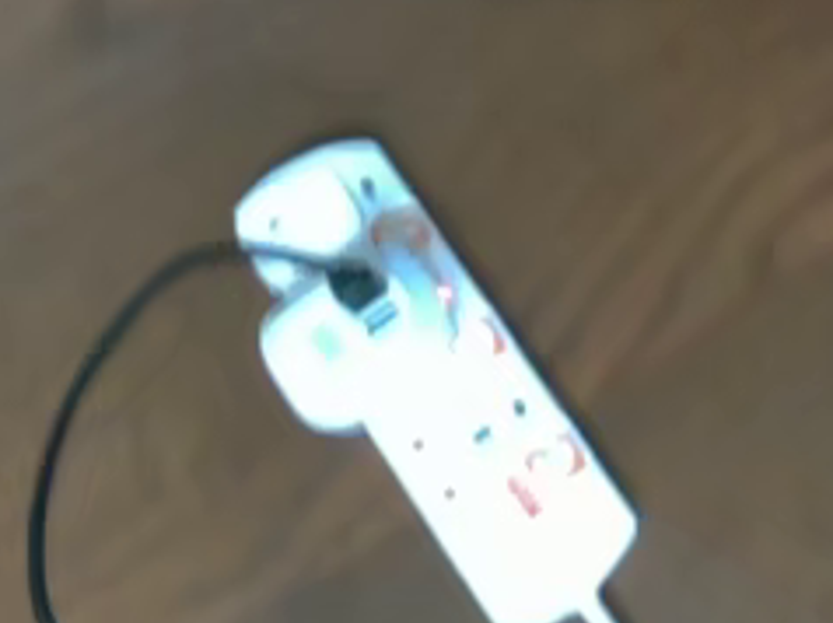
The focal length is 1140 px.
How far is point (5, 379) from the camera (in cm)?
50.0
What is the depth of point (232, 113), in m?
0.495
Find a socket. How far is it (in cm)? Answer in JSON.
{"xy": [404, 369], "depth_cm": 41.1}
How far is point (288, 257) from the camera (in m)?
0.450
